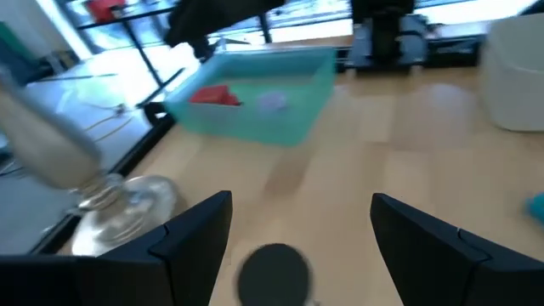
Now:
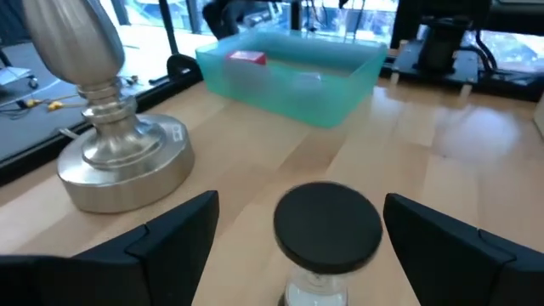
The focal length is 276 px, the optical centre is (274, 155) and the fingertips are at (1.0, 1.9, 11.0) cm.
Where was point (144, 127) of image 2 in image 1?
[137, 195]
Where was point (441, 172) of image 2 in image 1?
[398, 166]
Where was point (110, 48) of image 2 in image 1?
[86, 150]
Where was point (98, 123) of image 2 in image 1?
[98, 210]
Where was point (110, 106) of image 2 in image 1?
[103, 193]
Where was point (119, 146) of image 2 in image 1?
[121, 221]
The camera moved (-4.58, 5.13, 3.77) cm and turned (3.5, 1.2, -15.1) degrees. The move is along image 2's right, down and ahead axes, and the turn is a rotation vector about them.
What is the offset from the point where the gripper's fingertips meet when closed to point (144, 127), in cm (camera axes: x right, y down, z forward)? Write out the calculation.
In image 1: (137, 195)
Lens distortion: small
Without the rotation = (137, 195) rotated by (-3.5, -1.2, 15.1) degrees = (121, 174)
Shift in y = 174 - 127 = 47 px
Pixels from centre = 174 - 155 = 19 px
Depth = (focal length × move down - pixels from centre × move ahead) / shift = (276 × 5.13 - 19 × 3.77) / 47 = (1415.88 - 71.63) / 47 = 1344.25 / 47 = 28.6 cm
Right of the camera = (x - centre x) × depth / focal length = (144 - 274) × 28.6 / 276 = -13.5 cm
Down from the camera = (y - centre y) × depth / focal length = (127 - 155) × 28.6 / 276 = -2.9 cm
From the fingertips = (right, down, depth) - fingertips = (-13.5, -2.9, 28.6) - (1.0, 1.9, 11.0) = (-14.5, -4.8, 17.6) cm
Would closing now pinch that exact spot? no
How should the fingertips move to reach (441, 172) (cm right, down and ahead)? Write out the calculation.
In image 1: (398, 166)
Lens distortion: small
Without the rotation = (398, 166) rotated by (-3.5, -1.2, 15.1) degrees = (383, 214)
Shift in x = 383 - 441 = -58 px
Pixels from centre = 383 - 274 = 109 px
Depth = (focal length × move right - pixels from centre × move ahead) / shift = (276 × (-4.58) - 109 × 3.77) / (-58) = (-1264.08 - 410.93) / (-58) = -1675.01 / (-58) = 28.9 cm
Right of the camera ≈ 17.7 cm
Down from the camera ≈ 1.7 cm
From the fingertips = (right, down, depth) - fingertips = (17.7, 1.7, 28.9) - (1.0, 1.9, 11.0) = (16.7, -0.2, 17.9) cm
Would closing now pinch that exact spot? no
